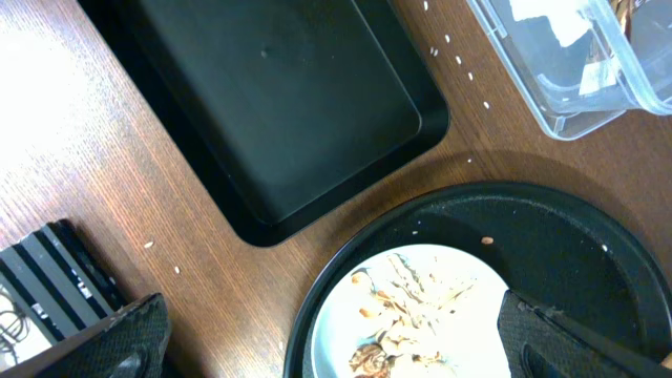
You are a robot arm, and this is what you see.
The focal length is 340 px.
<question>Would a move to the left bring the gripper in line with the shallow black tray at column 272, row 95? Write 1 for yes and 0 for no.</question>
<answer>1</answer>
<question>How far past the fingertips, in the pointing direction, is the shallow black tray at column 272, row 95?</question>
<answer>221 mm ahead.</answer>
